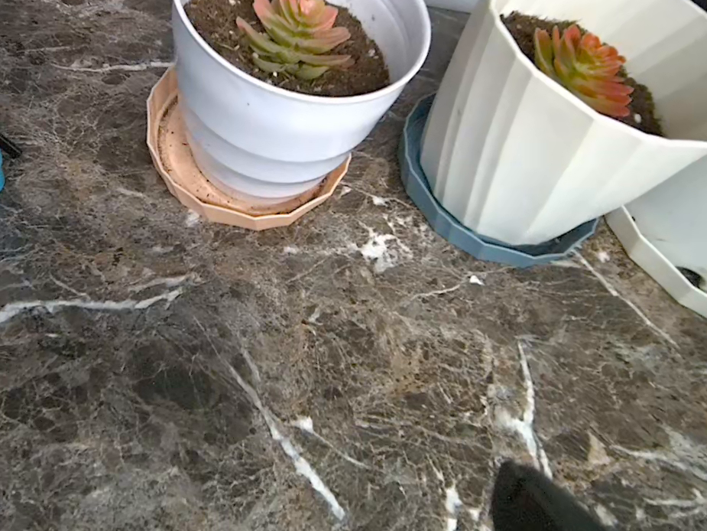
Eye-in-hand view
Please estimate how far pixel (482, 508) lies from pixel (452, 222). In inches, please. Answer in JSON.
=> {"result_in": 5.7}
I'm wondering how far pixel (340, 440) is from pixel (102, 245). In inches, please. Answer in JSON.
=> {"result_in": 6.3}
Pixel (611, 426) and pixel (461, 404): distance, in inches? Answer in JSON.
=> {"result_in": 3.3}
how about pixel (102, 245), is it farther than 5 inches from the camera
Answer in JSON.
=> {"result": true}
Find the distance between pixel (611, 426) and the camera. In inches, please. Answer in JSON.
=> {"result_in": 13.0}
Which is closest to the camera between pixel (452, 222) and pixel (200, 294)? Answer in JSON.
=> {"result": "pixel (200, 294)"}
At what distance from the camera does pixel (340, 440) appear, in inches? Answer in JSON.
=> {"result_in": 10.8}
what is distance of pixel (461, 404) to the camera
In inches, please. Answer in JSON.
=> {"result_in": 12.0}
